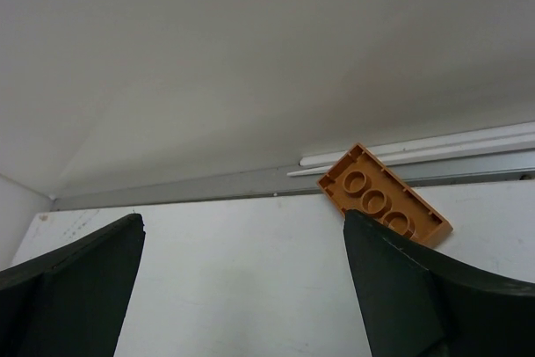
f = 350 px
Aligning the TCP with the brown lego requires a shift to the right.
For the fingertips to be even with the brown lego, the arm must advance 30 millimetres.
